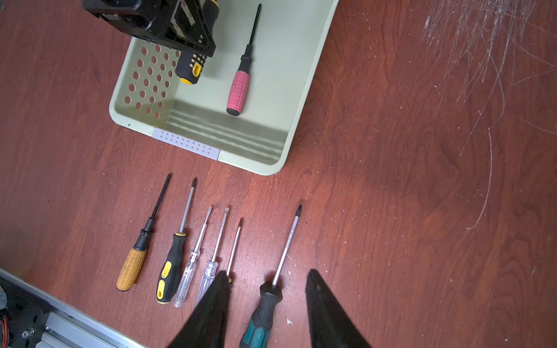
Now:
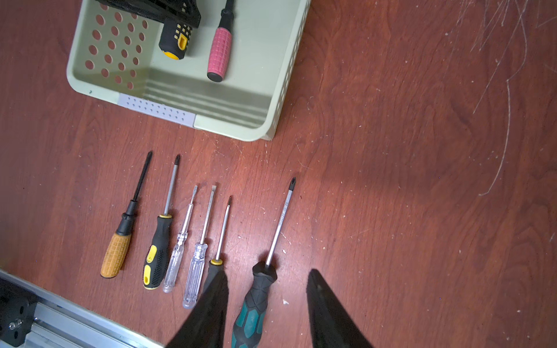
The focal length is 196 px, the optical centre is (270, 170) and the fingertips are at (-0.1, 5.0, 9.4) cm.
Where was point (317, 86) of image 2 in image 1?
[322, 124]
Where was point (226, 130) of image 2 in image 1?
[246, 165]
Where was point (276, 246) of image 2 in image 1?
[282, 267]
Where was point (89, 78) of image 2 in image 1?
[127, 112]
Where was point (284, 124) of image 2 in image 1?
[292, 156]
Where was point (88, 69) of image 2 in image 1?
[126, 103]
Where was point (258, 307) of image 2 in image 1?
[264, 325]
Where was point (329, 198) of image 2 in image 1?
[331, 225]
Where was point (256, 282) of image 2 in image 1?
[263, 301]
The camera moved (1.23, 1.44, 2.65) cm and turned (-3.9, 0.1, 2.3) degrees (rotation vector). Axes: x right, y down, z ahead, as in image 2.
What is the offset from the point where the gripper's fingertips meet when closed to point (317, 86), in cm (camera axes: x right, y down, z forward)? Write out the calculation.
In image 1: (322, 124)
Lens distortion: small, but non-square pixels can throw off triangulation
Depth by eye ≈ 22.9 cm
Right of the camera ≈ 5.5 cm
Down from the camera ≈ -9.2 cm
From the fingertips = (right, down, depth) − fingertips = (5.5, -9.2, 22.9) − (-0.1, 5.0, 9.4) = (5.6, -14.2, 13.5) cm
Between the fingers? no
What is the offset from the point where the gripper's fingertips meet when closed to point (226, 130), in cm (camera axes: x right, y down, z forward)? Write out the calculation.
In image 1: (246, 165)
Lens distortion: small, but non-square pixels can throw off triangulation
Depth by eye ≈ 16.0 cm
Right of the camera ≈ -3.5 cm
Down from the camera ≈ -3.0 cm
From the fingertips = (right, down, depth) − fingertips = (-3.5, -3.0, 16.0) − (-0.1, 5.0, 9.4) = (-3.4, -8.0, 6.6) cm
Between the fingers? no
